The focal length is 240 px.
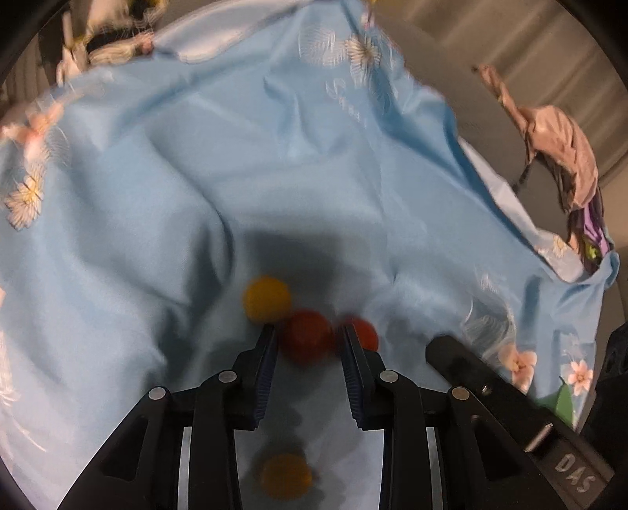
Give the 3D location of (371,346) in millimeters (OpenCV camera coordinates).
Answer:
(33, 45, 130)

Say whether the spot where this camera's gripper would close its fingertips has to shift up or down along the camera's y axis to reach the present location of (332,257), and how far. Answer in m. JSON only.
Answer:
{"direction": "up", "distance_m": 0.041}

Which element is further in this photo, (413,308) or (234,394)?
(413,308)

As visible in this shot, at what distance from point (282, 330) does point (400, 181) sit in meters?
0.217

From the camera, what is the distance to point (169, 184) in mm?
105

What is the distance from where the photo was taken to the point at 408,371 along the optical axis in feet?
0.505

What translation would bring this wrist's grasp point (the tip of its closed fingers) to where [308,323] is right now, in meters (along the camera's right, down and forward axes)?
(-0.002, -0.007, -0.008)

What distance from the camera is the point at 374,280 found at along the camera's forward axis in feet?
0.450

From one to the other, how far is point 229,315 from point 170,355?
0.044 m

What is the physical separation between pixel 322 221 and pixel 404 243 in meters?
0.088

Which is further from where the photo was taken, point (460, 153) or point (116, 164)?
point (460, 153)

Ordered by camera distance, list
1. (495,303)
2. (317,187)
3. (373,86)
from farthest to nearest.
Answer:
(373,86)
(495,303)
(317,187)

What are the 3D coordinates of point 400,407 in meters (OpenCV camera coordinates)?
(0.028, 0.044, 0.065)

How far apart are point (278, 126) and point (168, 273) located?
0.178 metres

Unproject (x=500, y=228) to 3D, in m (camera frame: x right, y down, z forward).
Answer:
(0.364, -0.079, 0.360)

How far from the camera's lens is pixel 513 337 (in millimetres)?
177

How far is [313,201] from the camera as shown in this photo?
15.0cm

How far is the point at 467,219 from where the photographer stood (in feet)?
0.979

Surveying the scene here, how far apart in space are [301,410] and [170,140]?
20.5 centimetres

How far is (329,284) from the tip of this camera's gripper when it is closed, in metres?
0.029

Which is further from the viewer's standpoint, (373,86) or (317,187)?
(373,86)

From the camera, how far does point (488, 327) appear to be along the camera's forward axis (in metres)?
0.172

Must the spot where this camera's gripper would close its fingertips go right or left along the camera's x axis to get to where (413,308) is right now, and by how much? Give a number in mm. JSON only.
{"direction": "right", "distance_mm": 68}

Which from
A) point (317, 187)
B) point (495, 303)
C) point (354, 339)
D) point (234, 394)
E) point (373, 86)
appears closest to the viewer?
point (234, 394)

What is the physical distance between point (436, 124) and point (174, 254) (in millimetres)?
369

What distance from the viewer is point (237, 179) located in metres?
0.148

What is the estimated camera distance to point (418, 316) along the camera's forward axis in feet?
0.506
